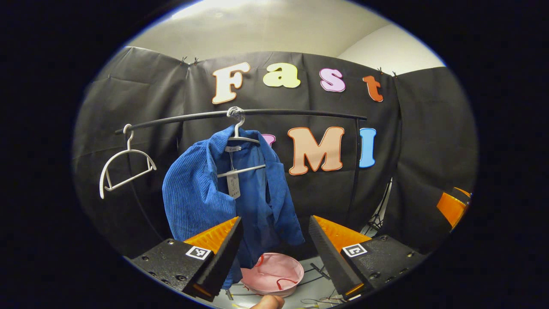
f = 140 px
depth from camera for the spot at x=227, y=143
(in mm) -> 311 millimeters
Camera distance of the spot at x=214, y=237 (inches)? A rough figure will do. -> 3 inches
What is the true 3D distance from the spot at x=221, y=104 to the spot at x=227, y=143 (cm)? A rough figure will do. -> 56 centimeters
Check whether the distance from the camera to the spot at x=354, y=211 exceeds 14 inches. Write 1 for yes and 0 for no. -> 1
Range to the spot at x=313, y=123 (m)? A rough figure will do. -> 0.69 meters
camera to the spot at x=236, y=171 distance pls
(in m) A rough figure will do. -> 0.33 meters
